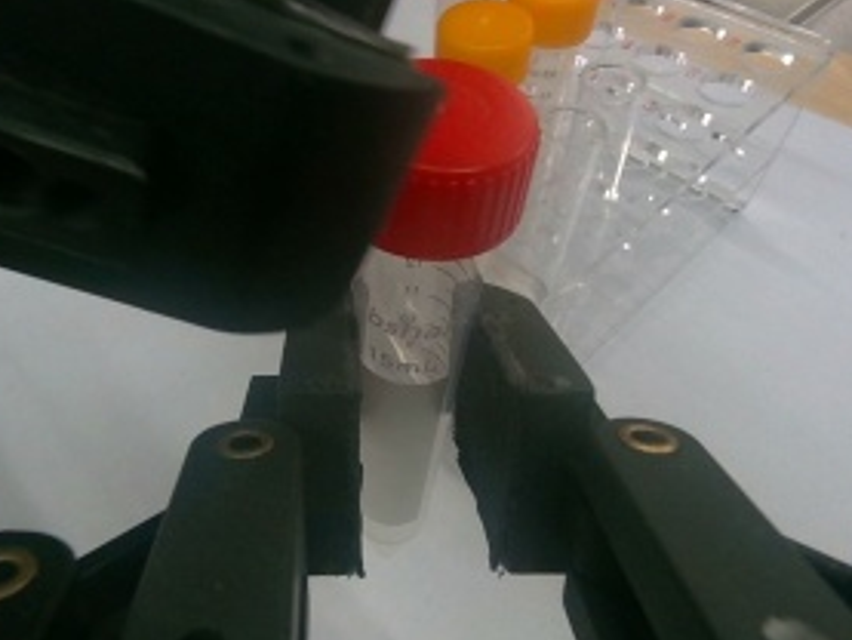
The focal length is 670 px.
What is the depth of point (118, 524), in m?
0.205
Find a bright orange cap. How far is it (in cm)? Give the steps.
Position in the image: (484, 26)
Endpoints: (439, 18), (530, 48)
Size in the image = √((530 - 439)² + (48 - 18)²) = 96 px
Actual size ≈ 2.1 cm
Distance from the camera = focal length · actual size / size in the image = 670 · 2.1 / 96 = 14.7 cm
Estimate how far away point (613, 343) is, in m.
0.237
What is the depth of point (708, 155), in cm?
19.2
